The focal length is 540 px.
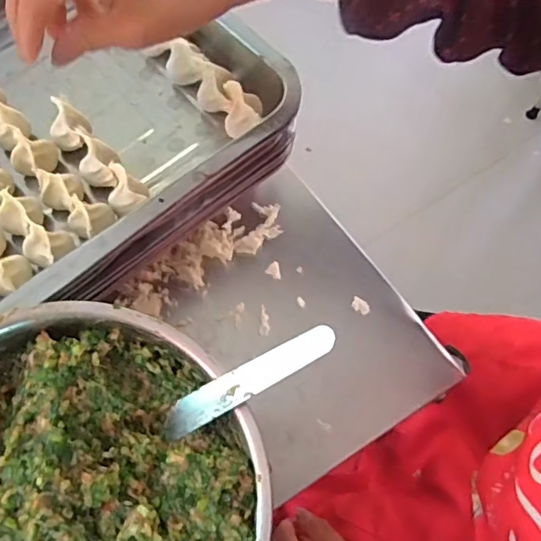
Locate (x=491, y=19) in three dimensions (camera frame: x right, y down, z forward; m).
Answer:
(0.119, -0.136, 0.331)

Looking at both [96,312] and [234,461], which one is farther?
[96,312]

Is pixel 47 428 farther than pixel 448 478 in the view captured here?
No

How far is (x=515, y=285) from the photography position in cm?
155.3

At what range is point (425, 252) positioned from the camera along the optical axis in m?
1.582

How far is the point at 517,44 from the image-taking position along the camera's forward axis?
13.77 inches

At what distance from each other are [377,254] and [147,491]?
53.52 inches

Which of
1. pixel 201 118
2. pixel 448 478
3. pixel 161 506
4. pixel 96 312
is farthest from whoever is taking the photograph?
pixel 448 478

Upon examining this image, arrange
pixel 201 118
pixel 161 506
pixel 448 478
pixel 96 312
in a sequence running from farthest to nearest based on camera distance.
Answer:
pixel 448 478
pixel 201 118
pixel 96 312
pixel 161 506

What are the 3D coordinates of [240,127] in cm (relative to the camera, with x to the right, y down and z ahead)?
(-2.6, -10.2, 41.0)

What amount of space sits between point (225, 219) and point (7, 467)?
258 millimetres

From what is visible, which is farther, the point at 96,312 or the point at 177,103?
the point at 177,103

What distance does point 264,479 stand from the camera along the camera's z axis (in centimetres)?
29.0

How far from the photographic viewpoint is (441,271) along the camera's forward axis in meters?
1.586

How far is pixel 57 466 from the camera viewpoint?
270 mm

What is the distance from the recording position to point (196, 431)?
31.2cm

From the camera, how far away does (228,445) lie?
12.11 inches

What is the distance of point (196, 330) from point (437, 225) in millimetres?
1262

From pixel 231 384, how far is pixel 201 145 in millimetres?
203

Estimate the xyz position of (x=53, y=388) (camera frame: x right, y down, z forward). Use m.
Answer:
(-0.131, 0.072, 0.304)

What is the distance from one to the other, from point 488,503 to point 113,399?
0.231 metres

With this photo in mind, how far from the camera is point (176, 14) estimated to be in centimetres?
32.2

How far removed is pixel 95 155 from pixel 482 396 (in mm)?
436
